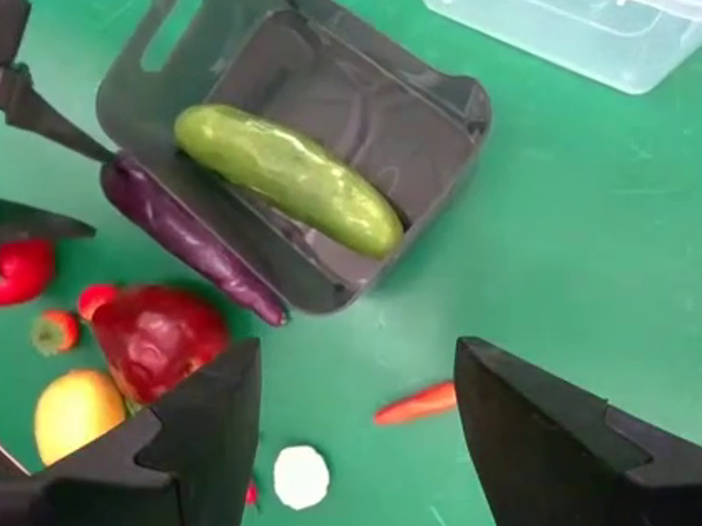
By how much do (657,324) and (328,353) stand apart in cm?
19.0

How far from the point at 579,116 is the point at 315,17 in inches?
6.79

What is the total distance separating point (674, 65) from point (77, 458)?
34.3 centimetres

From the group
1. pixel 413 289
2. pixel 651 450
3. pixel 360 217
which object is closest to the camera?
pixel 651 450

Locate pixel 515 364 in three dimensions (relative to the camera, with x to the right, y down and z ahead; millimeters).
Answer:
(27, 17, 93)

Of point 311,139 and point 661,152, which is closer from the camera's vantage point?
point 661,152

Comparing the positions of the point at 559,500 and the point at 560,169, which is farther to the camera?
the point at 560,169

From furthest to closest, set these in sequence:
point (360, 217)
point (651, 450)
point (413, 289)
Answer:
1. point (413, 289)
2. point (360, 217)
3. point (651, 450)

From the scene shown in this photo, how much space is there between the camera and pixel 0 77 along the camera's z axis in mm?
276

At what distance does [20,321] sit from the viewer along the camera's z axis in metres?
0.429

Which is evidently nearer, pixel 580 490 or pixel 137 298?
pixel 580 490

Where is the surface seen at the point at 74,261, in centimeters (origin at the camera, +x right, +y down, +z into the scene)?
(-21.6, -0.1, 41.4)

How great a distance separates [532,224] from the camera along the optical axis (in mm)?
323

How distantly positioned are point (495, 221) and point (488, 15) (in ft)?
0.401

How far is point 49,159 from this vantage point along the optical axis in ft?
1.396

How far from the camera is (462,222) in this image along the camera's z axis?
0.334 meters

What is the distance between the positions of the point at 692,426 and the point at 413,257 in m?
0.176

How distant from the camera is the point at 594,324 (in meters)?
0.313

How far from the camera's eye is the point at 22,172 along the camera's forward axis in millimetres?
434

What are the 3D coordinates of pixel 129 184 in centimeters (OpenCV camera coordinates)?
(-14.3, -5.1, 34.7)

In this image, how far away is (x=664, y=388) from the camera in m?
0.303

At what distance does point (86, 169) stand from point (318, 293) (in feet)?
0.755

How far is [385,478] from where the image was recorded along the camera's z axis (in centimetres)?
34.1
